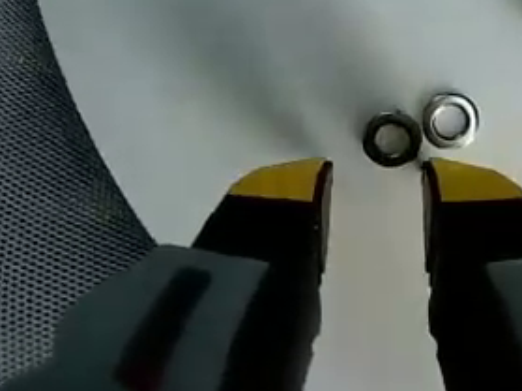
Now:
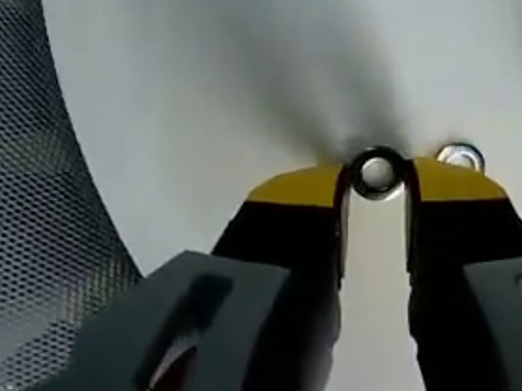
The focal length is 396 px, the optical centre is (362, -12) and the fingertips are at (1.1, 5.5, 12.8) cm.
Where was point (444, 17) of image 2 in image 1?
out of view
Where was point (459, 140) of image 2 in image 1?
[448, 90]
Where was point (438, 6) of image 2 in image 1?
out of view
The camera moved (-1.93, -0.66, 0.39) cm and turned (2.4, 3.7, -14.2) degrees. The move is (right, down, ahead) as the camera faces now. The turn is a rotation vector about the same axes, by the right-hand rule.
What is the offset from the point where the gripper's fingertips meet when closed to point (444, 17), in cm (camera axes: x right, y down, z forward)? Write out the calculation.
In image 1: out of view, so can't triangulate
Estimated depth ≈ 13.6 cm
Right of the camera = (x - centre x) * depth / focal length = (444 - 362) * 13.6 / 396 = 2.8 cm
Down from the camera = (y - centre y) * depth / focal length = (17 - (-12)) * 13.6 / 396 = 1.0 cm
From the fingertips = (right, down, depth) - fingertips = (2.8, 1.0, 13.6) - (1.1, 5.5, 12.8) = (1.7, -4.5, 0.8) cm
Between the fingers? no
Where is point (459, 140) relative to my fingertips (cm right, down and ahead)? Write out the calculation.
In image 1: (448, 90)
Lens distortion: too large to triangulate
Estimated depth ≈ 12.6 cm
Right of the camera ≈ 3.4 cm
Down from the camera ≈ 5.2 cm
From the fingertips = (right, down, depth) - fingertips = (3.4, 5.2, 12.6) - (1.1, 5.5, 12.8) = (2.3, -0.3, -0.2) cm
Between the fingers? maybe
